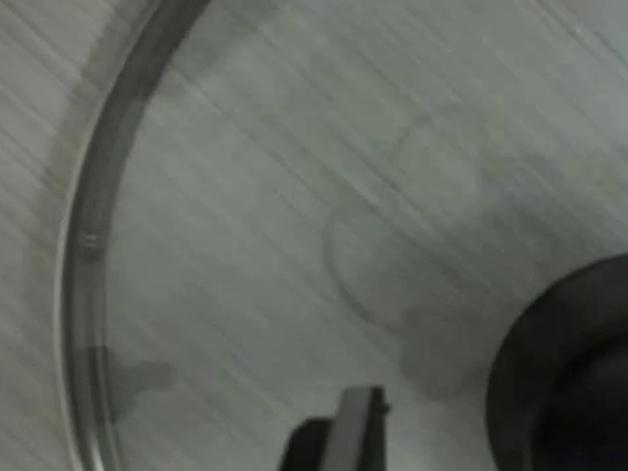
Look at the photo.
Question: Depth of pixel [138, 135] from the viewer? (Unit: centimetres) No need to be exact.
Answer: 22 centimetres

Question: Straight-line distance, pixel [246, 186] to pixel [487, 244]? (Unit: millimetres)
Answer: 54 millimetres

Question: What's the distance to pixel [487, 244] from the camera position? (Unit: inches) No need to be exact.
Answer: 8 inches

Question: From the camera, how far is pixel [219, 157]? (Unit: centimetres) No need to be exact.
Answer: 22 centimetres

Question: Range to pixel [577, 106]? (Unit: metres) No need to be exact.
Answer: 0.20 metres

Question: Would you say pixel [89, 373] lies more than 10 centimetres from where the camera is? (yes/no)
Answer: yes

